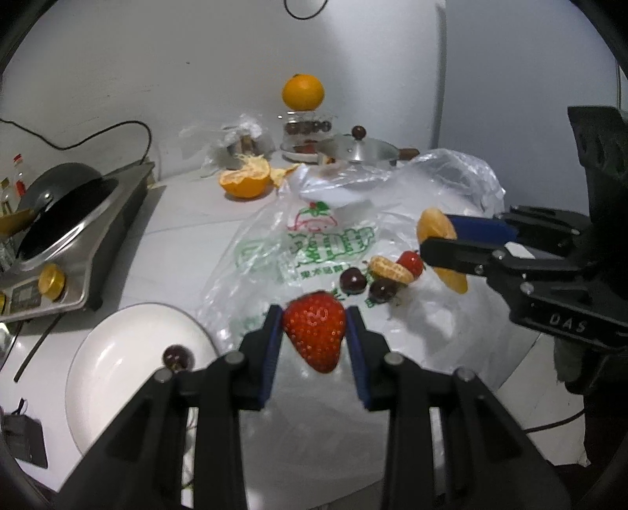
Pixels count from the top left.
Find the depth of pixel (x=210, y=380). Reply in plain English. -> Maybe 0.064 metres.
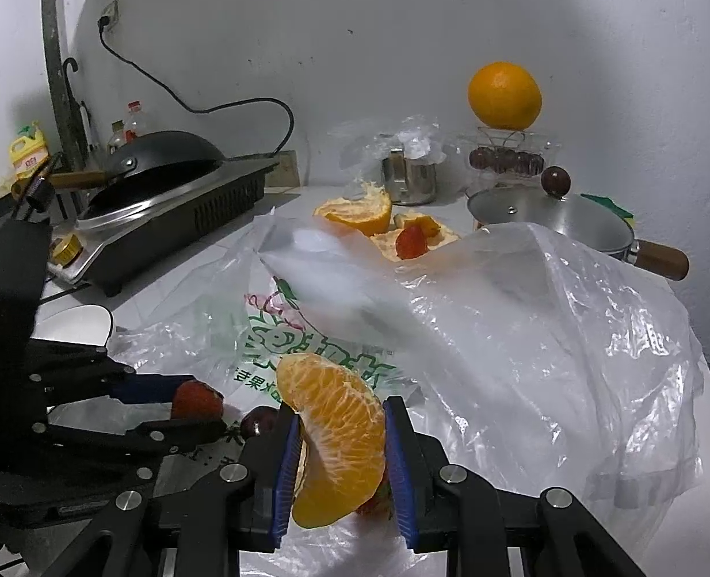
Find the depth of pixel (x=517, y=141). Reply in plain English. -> Maybe 0.393 metres.
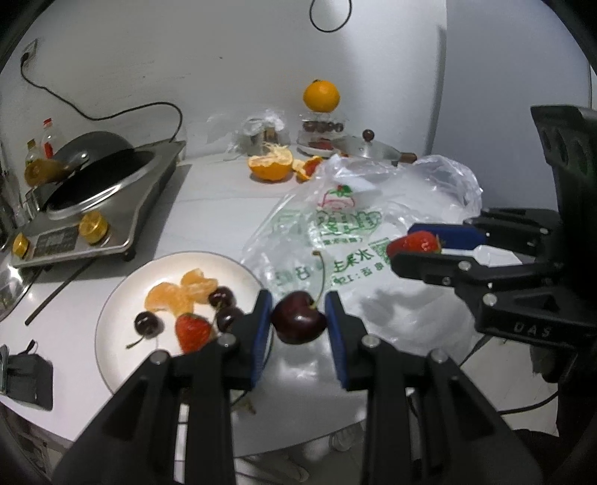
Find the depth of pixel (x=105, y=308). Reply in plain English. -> Maybe 0.168 metres.
